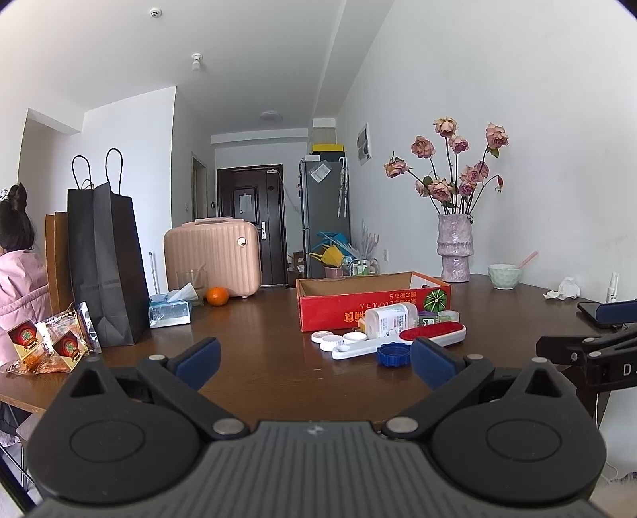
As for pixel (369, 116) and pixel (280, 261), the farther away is pixel (280, 261).
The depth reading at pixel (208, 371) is 0.12 m.
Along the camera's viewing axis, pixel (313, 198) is 3.43 m out.
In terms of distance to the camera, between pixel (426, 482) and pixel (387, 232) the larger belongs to pixel (387, 232).
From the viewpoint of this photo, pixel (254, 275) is 0.89 m away.
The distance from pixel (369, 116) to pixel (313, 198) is 1.27 m.
